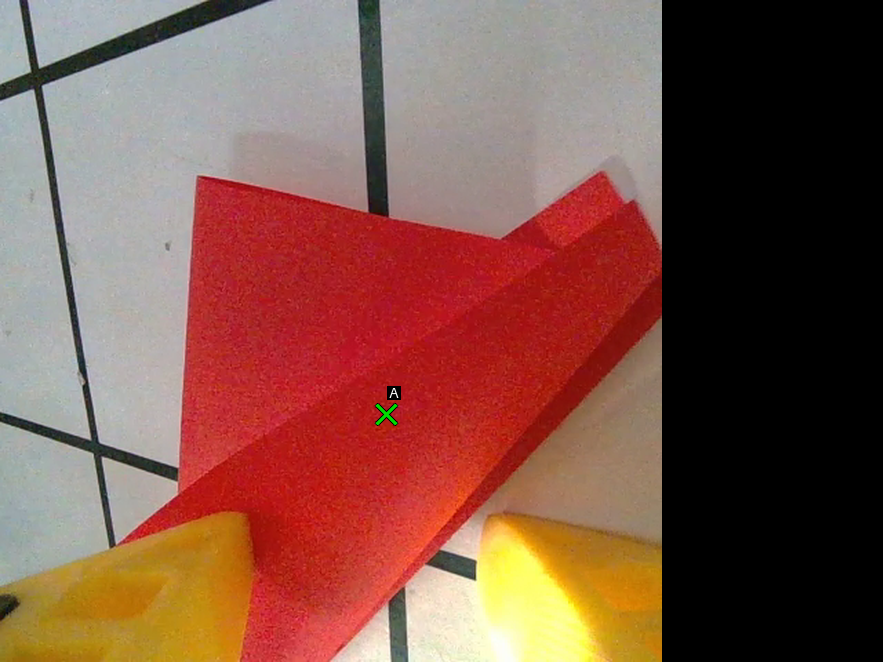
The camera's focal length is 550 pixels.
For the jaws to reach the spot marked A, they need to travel 2 mm right, 25 mm up and 1 mm forward.
